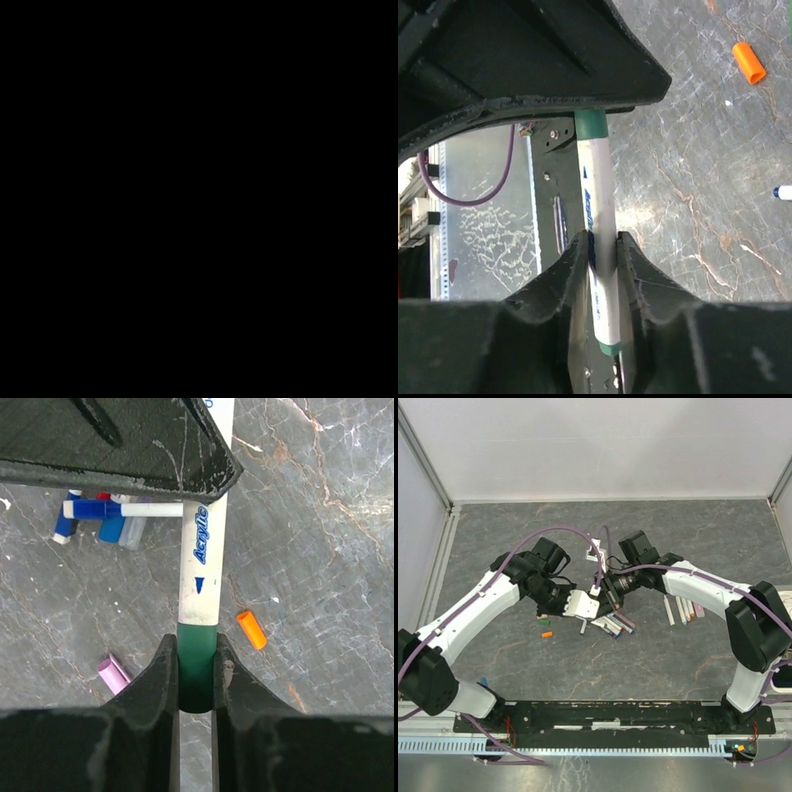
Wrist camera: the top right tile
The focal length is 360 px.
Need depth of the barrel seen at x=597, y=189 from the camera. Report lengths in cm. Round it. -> The barrel seen at x=597, y=189 sits about 14 centimetres away.
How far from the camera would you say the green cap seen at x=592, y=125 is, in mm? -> The camera is 131 millimetres from the green cap seen at x=592, y=125.
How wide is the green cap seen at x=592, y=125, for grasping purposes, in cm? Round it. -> That'd be about 1 centimetre.
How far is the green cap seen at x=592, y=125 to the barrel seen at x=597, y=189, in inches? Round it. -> About 1 inch.
